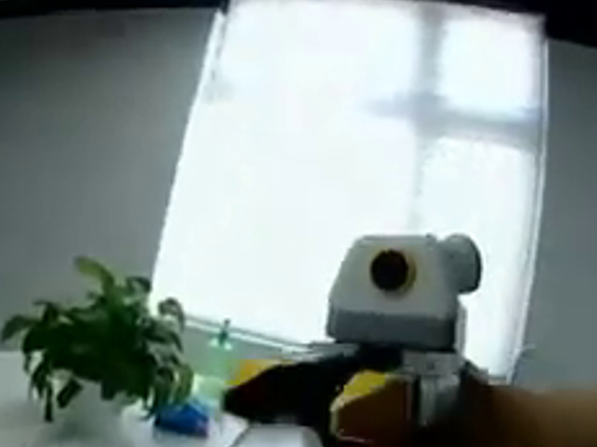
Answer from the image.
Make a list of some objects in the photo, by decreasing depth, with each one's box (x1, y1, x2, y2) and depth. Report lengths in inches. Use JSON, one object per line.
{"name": "blue object", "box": [152, 400, 209, 437], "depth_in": 47.8}
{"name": "green potted plant", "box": [0, 256, 191, 421], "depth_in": 39.4}

